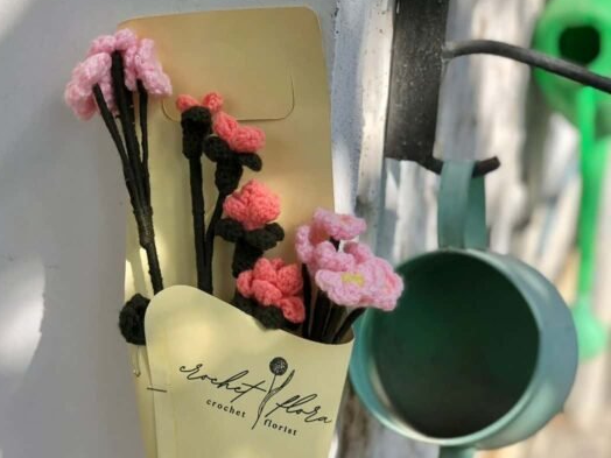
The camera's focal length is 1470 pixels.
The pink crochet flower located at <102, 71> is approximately 0.057 metres in width.
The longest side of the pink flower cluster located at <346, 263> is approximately 0.070 metres.
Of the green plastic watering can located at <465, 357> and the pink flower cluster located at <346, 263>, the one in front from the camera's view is the pink flower cluster.
